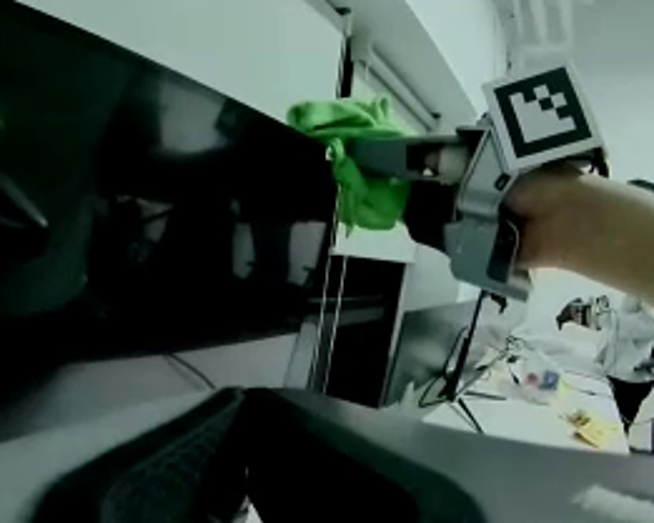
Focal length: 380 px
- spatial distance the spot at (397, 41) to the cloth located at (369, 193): 96.3cm.
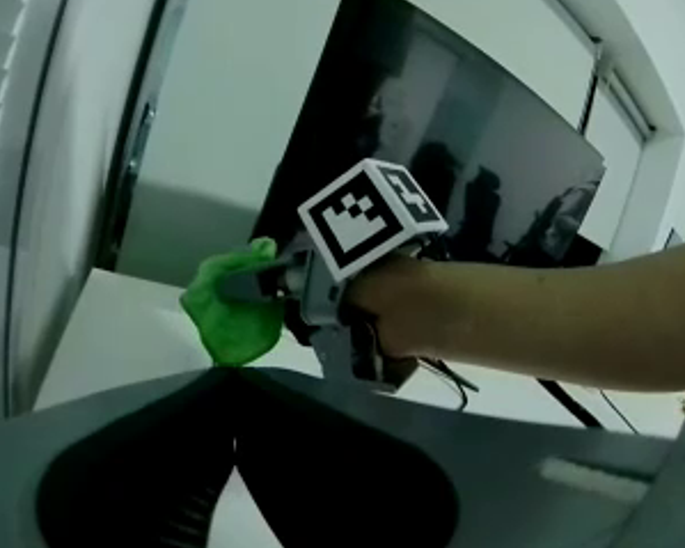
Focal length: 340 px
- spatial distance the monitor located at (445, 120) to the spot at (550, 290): 26.0cm.
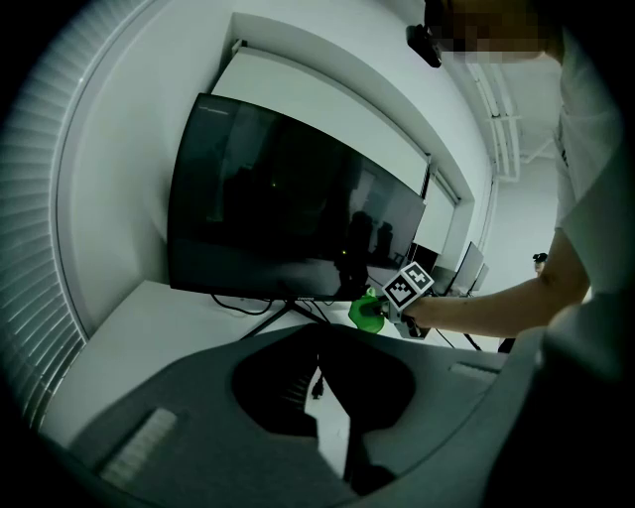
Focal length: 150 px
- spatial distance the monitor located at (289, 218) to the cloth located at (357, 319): 34.3cm.
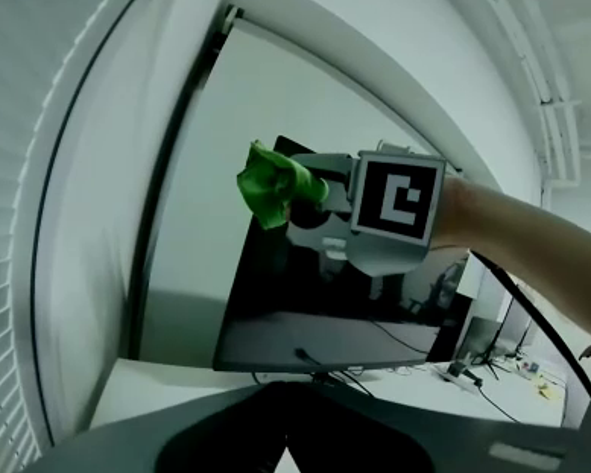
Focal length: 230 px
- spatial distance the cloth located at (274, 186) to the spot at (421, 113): 98.1cm.
